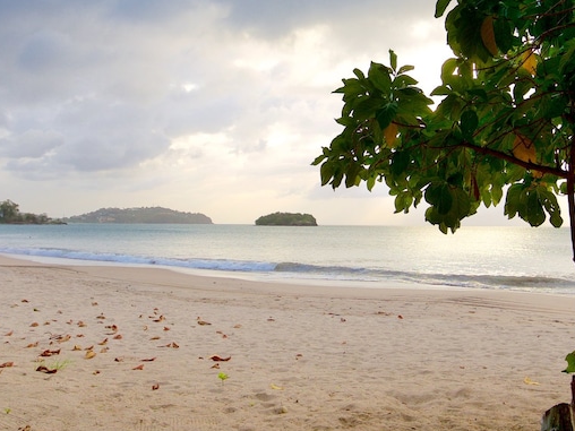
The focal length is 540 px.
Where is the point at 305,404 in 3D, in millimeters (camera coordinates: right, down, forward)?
(154, 1506, 4357)

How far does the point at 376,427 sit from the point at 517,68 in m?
2.68

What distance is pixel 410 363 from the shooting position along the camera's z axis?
19.9ft

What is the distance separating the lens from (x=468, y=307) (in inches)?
455

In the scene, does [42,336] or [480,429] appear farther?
[42,336]

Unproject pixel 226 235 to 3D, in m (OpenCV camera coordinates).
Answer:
(-8.49, 2.81, 78.12)

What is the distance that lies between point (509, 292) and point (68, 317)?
39.3ft

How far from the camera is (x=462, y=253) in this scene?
4128 centimetres

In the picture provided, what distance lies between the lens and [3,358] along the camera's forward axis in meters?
5.64

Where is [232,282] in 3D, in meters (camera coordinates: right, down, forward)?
(-1.63, 2.01, 16.64)

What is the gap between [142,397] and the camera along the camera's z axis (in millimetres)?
4466

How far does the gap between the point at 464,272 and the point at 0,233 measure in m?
74.9

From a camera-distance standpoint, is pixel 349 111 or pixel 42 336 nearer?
pixel 349 111

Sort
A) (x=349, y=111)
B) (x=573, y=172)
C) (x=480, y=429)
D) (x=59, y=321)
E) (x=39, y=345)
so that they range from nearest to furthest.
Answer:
(x=349, y=111) < (x=573, y=172) < (x=480, y=429) < (x=39, y=345) < (x=59, y=321)

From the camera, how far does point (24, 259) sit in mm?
24961

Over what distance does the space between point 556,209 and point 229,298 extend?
396 inches

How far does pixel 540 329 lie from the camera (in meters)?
8.71

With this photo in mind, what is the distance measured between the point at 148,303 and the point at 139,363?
540 centimetres

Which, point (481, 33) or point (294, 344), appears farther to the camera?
point (294, 344)

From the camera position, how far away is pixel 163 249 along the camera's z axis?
4495 centimetres

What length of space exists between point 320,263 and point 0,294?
20.4m

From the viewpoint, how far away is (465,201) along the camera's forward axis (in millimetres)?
2103

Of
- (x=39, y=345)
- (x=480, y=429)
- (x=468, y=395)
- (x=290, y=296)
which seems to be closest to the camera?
(x=480, y=429)
